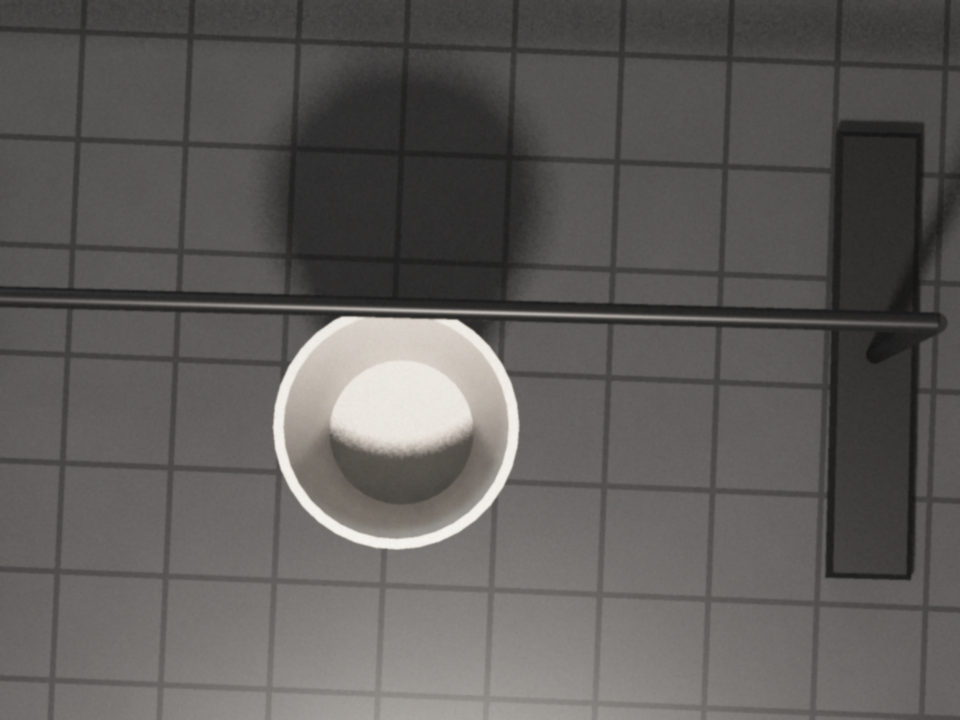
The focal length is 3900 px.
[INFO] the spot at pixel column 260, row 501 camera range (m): 1.40
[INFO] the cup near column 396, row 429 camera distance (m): 1.29
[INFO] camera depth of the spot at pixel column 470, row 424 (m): 1.29
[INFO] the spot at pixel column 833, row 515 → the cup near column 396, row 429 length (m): 0.18
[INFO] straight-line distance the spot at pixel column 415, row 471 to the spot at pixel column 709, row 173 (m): 0.19
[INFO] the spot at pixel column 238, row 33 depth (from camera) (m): 1.41
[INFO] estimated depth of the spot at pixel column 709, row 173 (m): 1.41
